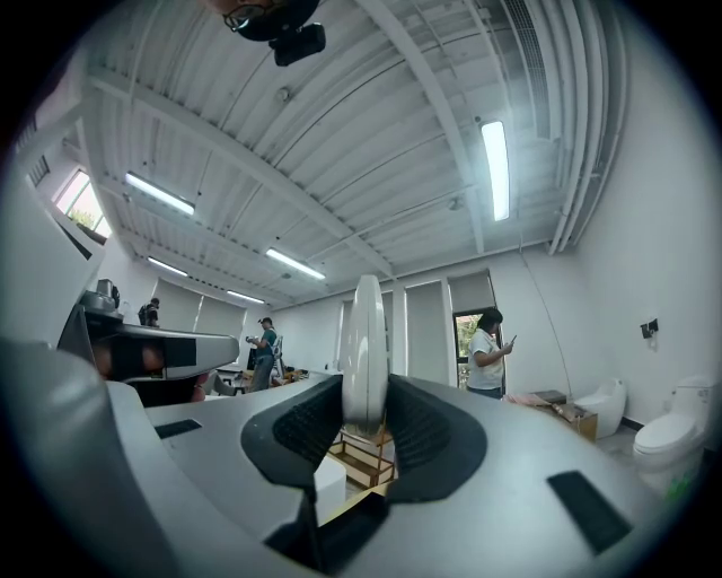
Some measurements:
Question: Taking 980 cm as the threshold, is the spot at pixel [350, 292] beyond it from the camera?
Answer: No

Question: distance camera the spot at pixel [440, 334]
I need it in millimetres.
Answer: 3087 mm.

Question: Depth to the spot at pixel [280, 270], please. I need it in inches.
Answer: Somewhere near 149.7 in.

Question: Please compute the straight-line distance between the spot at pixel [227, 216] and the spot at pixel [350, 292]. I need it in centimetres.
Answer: Around 345.2 cm.

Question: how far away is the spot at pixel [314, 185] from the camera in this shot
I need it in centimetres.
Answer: Looks like 194.2 cm.

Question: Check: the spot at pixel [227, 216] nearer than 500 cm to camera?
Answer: Yes

